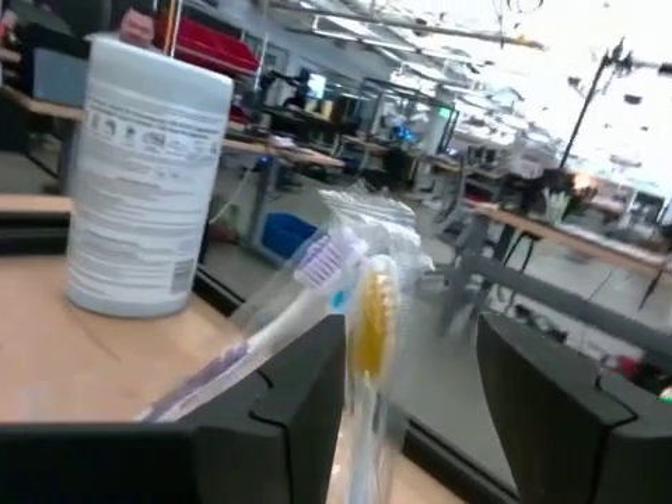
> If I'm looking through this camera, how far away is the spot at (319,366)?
Estimated at 0.08 meters.
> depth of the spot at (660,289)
Close to 2.24 meters.
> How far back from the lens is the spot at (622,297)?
It's roughly 2.51 meters from the lens.
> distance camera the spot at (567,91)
Roughly 4.45 meters.
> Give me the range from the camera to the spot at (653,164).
The depth is 3.32 meters.
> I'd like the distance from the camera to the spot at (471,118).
It's roughly 4.86 meters from the lens.
